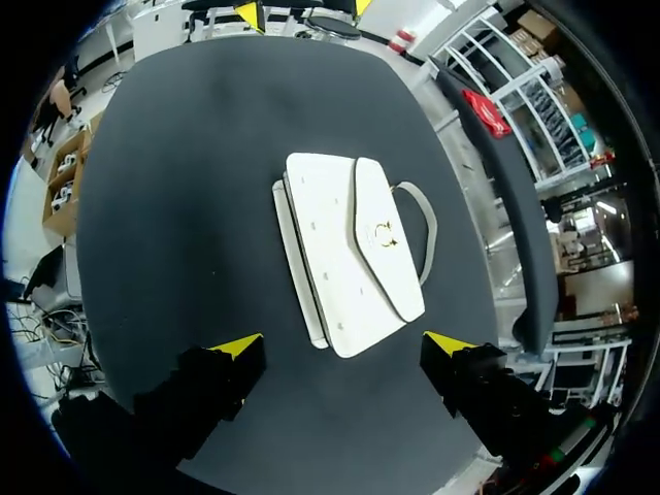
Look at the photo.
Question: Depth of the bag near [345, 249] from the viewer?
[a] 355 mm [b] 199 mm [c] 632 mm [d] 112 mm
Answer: b

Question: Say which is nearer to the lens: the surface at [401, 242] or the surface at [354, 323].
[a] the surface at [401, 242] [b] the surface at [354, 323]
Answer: b

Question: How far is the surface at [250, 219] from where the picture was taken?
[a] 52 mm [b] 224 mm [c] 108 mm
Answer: b

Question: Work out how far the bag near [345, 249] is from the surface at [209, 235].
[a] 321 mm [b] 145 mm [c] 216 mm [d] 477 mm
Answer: b

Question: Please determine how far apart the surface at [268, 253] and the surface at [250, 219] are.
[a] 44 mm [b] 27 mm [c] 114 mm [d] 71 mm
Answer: a

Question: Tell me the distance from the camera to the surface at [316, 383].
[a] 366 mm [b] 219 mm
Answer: b

